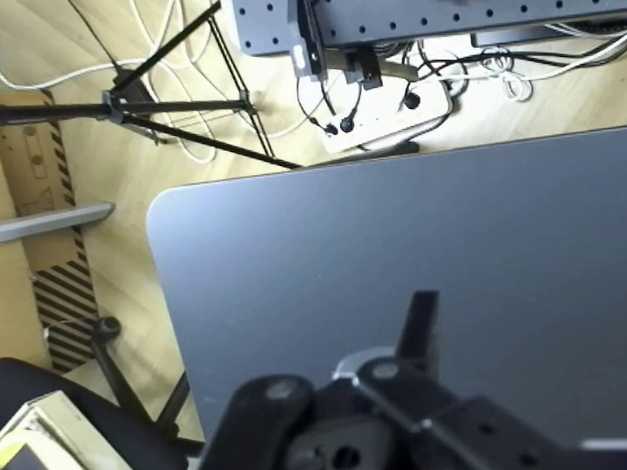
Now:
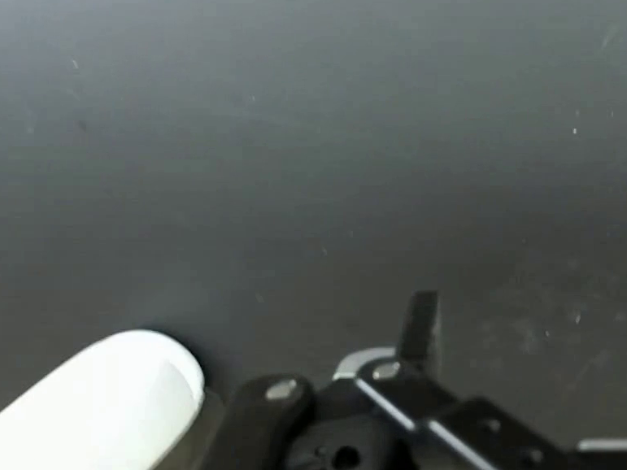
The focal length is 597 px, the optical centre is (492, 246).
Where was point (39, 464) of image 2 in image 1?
out of view
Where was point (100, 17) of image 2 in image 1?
[345, 340]
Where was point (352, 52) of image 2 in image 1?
[510, 328]
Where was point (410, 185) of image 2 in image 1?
[570, 410]
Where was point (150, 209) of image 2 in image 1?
hidden
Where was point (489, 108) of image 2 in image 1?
[616, 345]
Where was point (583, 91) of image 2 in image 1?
out of view
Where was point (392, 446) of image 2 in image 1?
on the gripper
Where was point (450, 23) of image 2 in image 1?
[574, 296]
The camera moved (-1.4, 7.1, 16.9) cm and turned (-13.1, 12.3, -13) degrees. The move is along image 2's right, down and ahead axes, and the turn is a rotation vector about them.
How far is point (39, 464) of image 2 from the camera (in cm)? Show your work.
In image 1: out of view, so can't triangulate
Depth by eye ≈ 41.4 cm
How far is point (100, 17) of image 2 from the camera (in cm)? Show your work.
In image 1: (345, 340)
Lens distortion: small
Without the rotation = (345, 340) rotated by (13.1, -12.3, 13) degrees = (197, 152)
Disparity in y = 152 − 17 = 135 px
Pixels from centre = 152 − 246 = -94 px
Depth = (focal length × move down − pixels from centre × move ahead) ÷ disparity = (597 × 7.1 − (-94) × 16.9) ÷ 135 = (4238.7 − (-1588.6)) ÷ 135 = 5827.3 ÷ 135 = 43.2 cm
